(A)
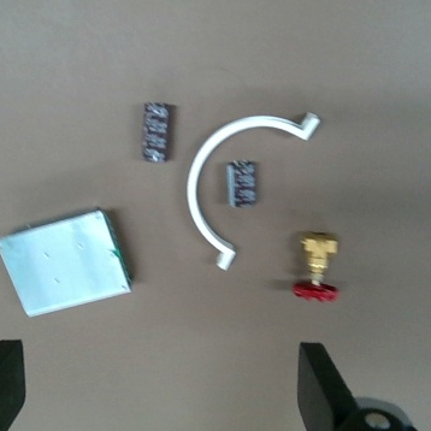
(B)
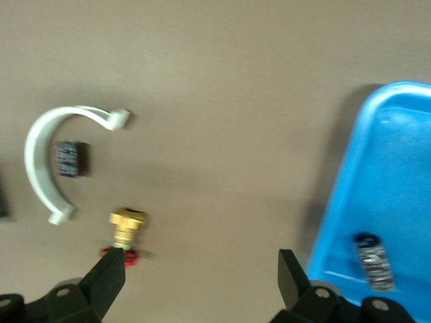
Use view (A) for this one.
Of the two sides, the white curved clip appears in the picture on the right.
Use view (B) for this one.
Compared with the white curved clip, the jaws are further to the right in the image.
